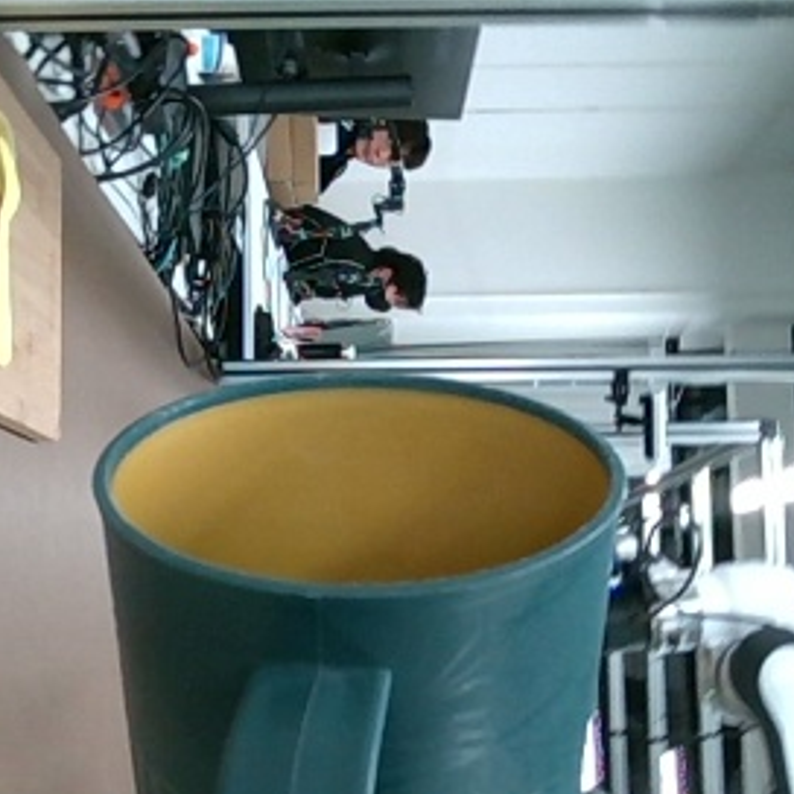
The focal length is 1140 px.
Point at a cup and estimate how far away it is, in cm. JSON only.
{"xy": [270, 523], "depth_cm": 20.1}
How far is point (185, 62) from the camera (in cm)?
123.2
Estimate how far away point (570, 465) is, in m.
0.19
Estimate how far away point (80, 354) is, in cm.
105.6
